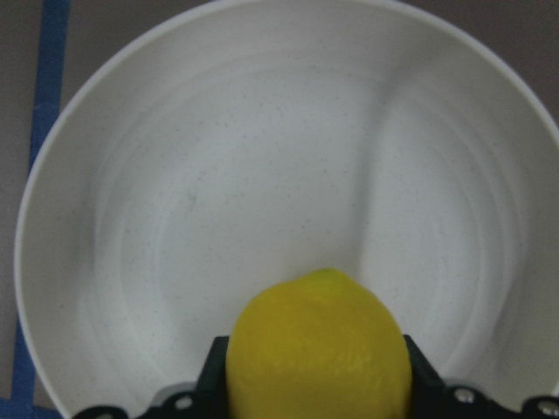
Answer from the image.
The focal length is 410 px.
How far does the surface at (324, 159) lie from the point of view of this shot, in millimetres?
154

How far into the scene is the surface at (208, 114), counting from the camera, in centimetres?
14.9

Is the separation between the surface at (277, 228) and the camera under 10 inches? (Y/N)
Y

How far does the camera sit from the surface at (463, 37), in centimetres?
12.3

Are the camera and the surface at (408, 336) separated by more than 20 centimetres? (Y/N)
N

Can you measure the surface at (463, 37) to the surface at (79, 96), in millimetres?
119

